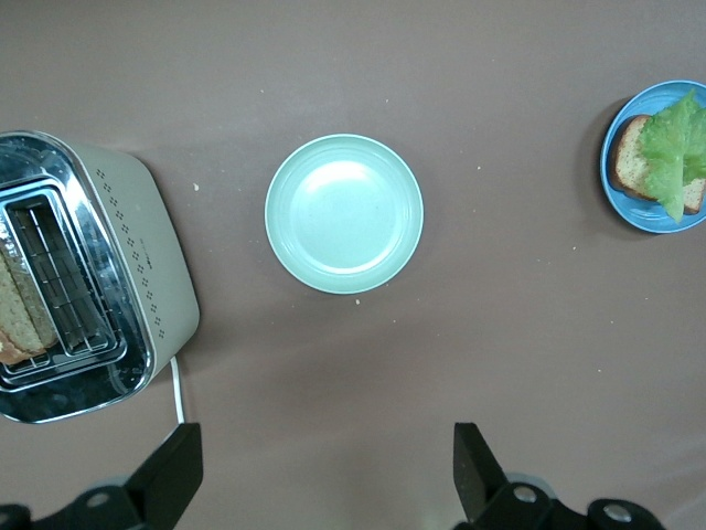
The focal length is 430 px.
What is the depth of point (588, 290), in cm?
60.8
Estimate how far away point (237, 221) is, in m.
0.546
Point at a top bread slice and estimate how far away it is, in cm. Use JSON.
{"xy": [629, 173], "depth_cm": 56.2}
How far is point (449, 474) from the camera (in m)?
0.632
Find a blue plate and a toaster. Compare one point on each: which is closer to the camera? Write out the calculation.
Blue plate: at (344, 210), depth ≈ 54.9 cm
Toaster: at (86, 231), depth ≈ 35.8 cm
Depths: 35.8 < 54.9
Answer: toaster
